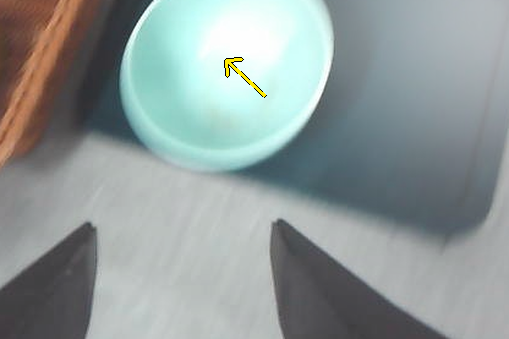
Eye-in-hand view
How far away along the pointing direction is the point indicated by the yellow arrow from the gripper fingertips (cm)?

24.7 cm

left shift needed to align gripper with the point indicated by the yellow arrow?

no

